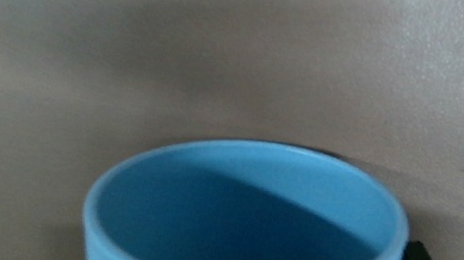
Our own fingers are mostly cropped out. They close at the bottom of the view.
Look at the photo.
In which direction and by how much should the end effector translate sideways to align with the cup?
Left: 0.7cm

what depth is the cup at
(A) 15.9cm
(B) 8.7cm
(A) 15.9cm

